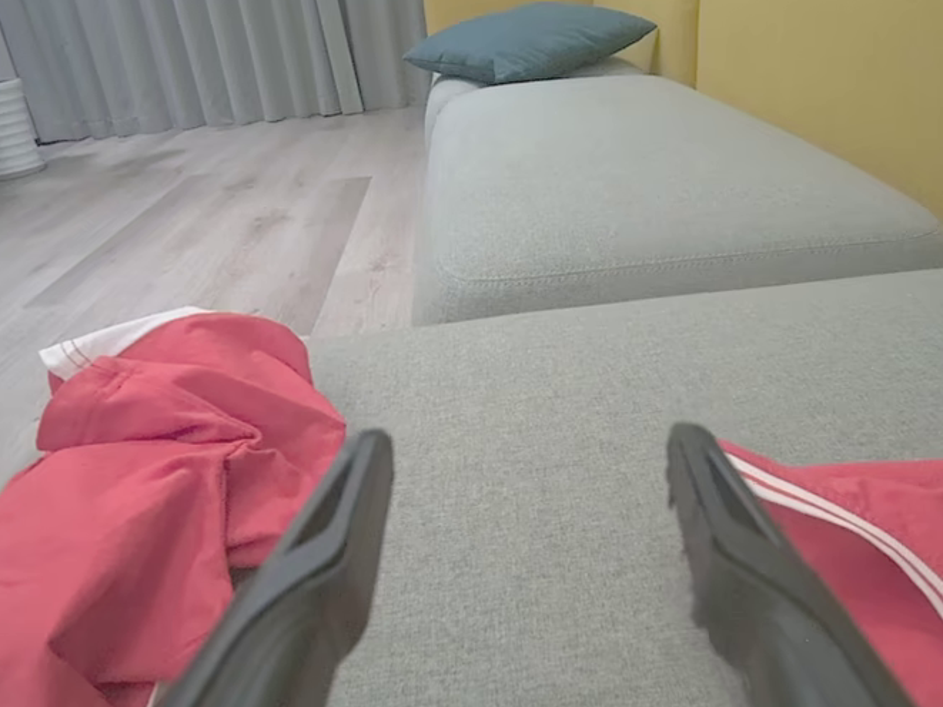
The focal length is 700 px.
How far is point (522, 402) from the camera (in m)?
0.386
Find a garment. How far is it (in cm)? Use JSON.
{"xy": [66, 597], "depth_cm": 21.8}
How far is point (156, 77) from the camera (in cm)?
345.0
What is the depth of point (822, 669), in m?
0.067
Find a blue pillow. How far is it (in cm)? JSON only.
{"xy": [529, 42], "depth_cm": 163.5}
